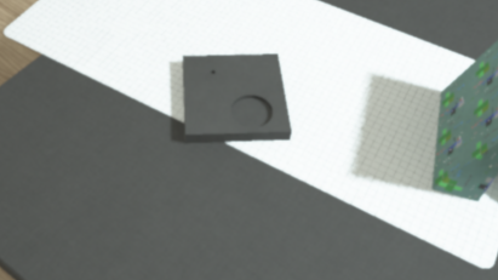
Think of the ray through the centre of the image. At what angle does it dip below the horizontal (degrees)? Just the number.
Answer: 53
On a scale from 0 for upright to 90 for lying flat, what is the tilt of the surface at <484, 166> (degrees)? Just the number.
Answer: 0
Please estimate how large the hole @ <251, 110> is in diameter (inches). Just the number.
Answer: 2
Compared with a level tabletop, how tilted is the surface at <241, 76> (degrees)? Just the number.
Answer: 0
